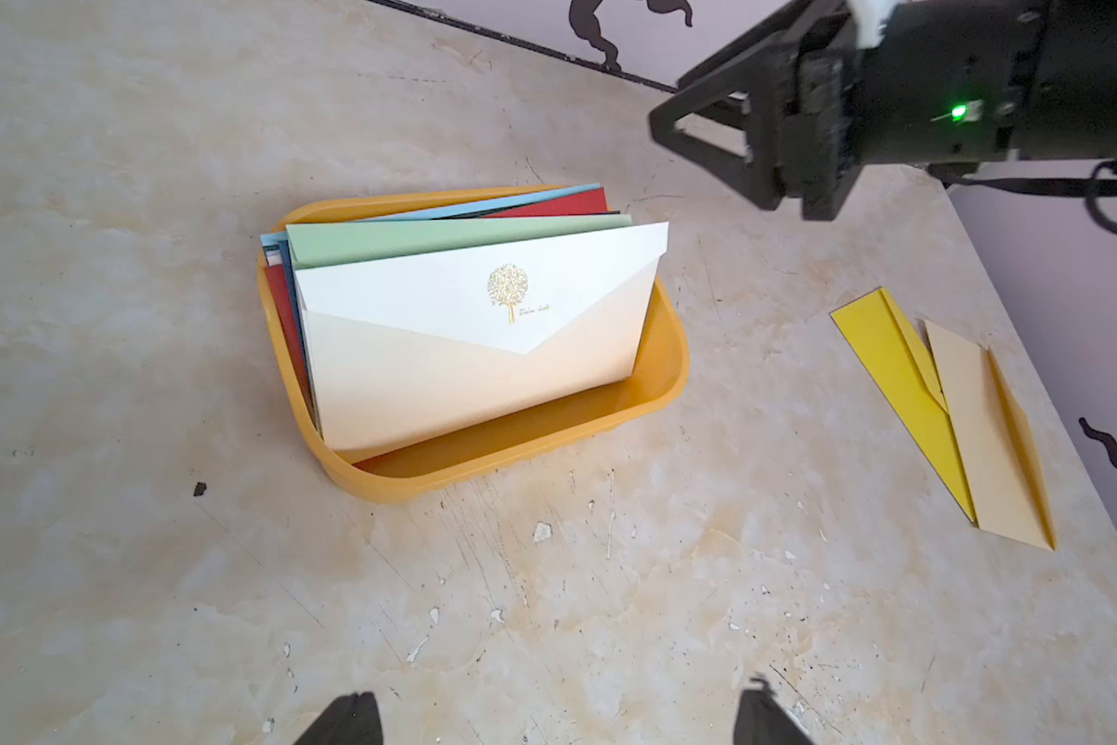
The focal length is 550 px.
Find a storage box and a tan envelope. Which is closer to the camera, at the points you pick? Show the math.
Storage box: at (518, 457), depth ≈ 29.3 cm
Tan envelope: at (993, 448), depth ≈ 55.8 cm
Depths: 29.3 < 55.8
Answer: storage box
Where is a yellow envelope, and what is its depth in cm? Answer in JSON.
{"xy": [891, 370], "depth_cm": 54.7}
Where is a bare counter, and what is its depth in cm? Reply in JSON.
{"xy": [12, 370], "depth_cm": 27.3}
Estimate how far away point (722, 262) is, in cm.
51.7
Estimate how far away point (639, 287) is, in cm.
34.6
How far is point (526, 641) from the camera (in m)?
0.316
